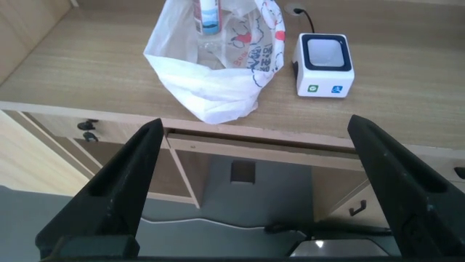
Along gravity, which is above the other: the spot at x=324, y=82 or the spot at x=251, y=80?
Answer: the spot at x=251, y=80
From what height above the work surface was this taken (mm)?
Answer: 351 millimeters
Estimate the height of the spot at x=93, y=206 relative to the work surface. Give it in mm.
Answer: 273 millimeters
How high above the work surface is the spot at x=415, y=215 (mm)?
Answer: 268 millimeters
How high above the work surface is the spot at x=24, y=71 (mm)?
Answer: 0 millimeters
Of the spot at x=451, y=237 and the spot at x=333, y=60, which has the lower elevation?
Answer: the spot at x=333, y=60
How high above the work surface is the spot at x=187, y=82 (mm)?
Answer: 67 millimeters
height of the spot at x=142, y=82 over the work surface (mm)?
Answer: 0 millimeters
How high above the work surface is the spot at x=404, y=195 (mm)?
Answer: 267 millimeters
